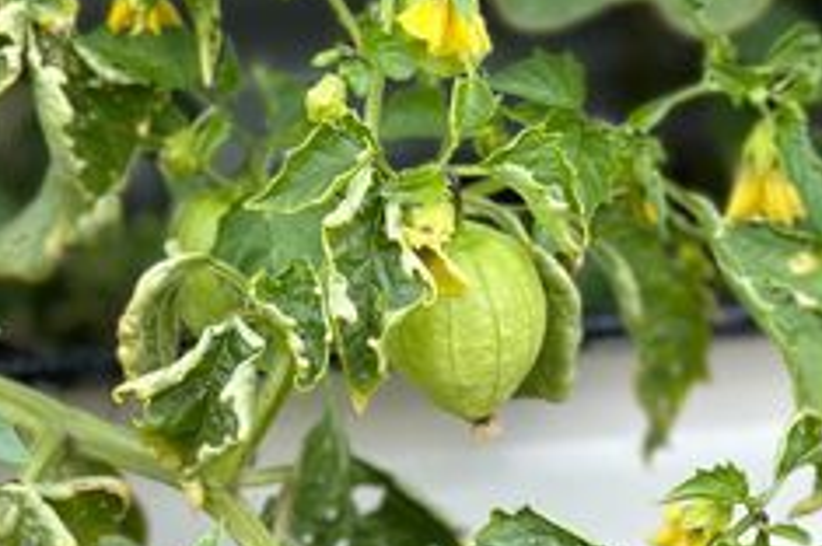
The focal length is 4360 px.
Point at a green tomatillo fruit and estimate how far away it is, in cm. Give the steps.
Pixel: (473, 327)
Edges: (445, 411), (508, 236)
Size in the image = sqrt((508 - 445)**2 + (411 - 236)**2) = 186 px
True size ~ 3.8 cm
Depth = focal length * true size / size in the image = 4360 * 3.8 / 186 = 89.1 cm
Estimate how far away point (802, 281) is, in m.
0.955
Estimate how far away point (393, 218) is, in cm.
85.3
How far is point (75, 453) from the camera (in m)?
0.961
